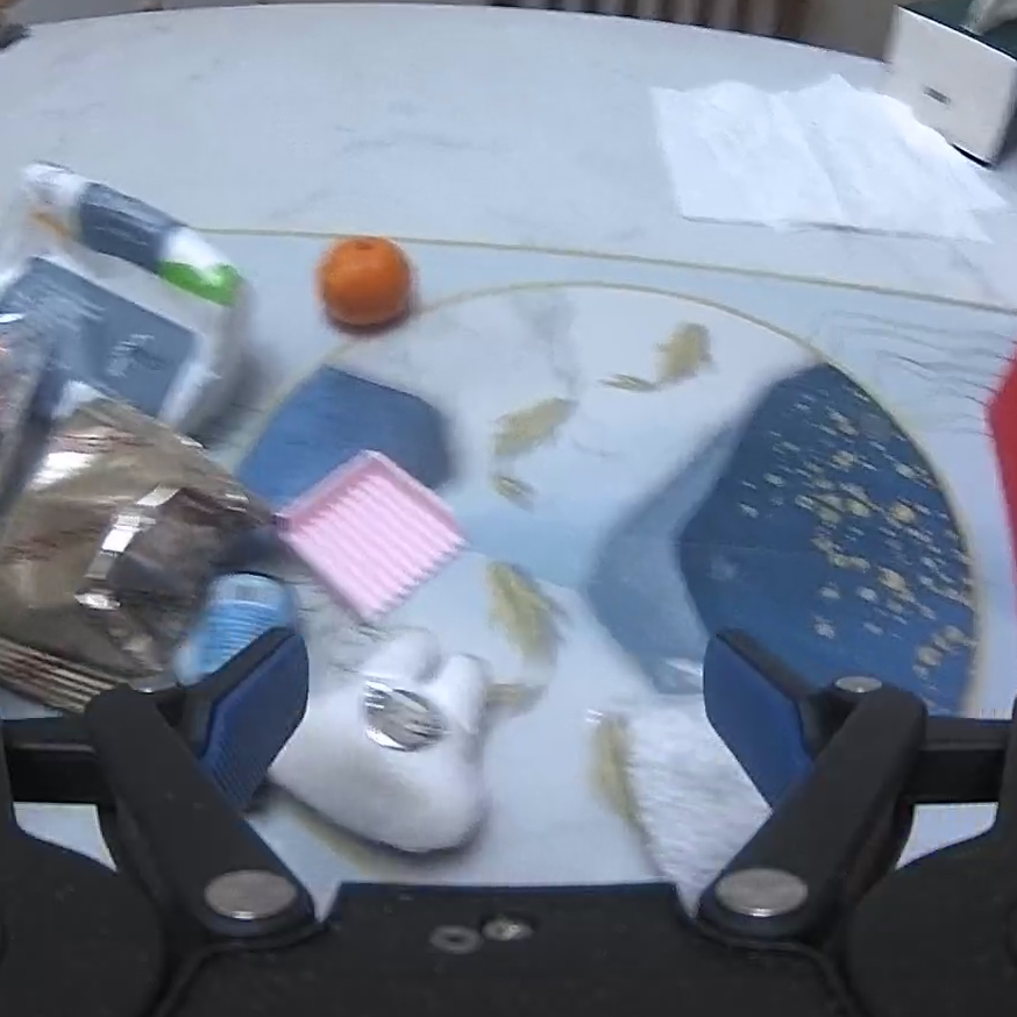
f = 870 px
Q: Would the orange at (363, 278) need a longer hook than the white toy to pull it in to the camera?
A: yes
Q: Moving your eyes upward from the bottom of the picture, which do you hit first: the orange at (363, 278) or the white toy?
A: the white toy
